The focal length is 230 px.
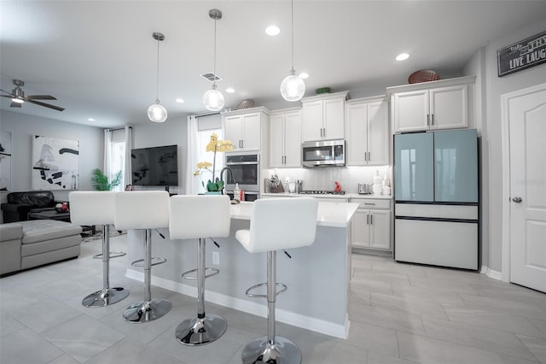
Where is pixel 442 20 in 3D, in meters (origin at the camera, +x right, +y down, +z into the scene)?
(1.79, -1.70, 2.48)

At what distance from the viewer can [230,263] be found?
2188 mm

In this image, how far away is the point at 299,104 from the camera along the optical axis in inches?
186

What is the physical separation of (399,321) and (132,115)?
689cm

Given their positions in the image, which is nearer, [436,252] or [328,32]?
[328,32]

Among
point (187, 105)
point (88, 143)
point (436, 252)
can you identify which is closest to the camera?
point (436, 252)

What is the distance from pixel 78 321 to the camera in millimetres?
1942

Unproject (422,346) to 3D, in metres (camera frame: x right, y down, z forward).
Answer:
(1.05, 1.16, 1.65)

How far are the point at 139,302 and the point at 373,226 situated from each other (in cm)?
319

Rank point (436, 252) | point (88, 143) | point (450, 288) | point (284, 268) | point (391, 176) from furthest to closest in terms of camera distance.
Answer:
1. point (88, 143)
2. point (391, 176)
3. point (436, 252)
4. point (450, 288)
5. point (284, 268)

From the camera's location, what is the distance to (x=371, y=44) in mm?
2895

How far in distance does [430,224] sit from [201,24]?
376cm

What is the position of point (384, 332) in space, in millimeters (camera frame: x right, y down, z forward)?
(852, 1153, 1794)

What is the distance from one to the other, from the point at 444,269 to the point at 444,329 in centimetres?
159

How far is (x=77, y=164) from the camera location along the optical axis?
6723 millimetres

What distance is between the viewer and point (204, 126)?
577 centimetres

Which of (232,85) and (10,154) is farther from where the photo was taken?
(10,154)

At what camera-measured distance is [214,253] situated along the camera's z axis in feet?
7.41

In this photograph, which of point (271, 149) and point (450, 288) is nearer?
point (450, 288)

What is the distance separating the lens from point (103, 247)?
2.40 meters

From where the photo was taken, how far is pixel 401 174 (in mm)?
3346

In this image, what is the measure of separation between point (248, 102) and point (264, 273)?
3.63 m

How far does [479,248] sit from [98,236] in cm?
666
